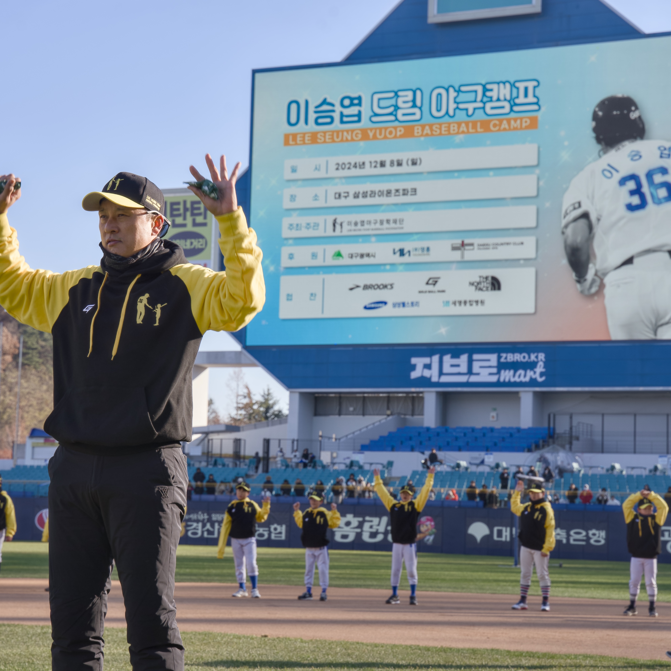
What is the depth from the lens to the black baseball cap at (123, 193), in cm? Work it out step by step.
Edge pixels: (83, 198), (164, 202)
Physical size across the line of sight ≈ 23.7 cm
Size in pixels = √((164 - 83)² + (202 - 198)²) = 81 px
Focal length ≈ 1760 px
Distance = focal length · physical size / size in pixels = 1760 · 23.7 / 81 = 515.0 cm
